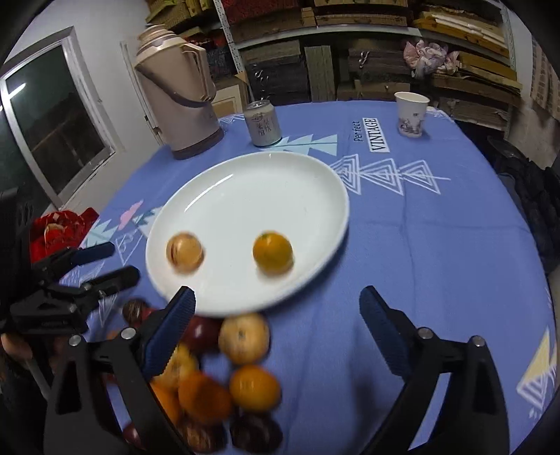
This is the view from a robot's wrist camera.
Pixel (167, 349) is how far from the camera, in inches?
3.0
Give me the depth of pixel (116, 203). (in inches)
17.5
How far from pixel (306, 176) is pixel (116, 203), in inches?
19.0
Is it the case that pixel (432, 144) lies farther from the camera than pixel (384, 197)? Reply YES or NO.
YES.
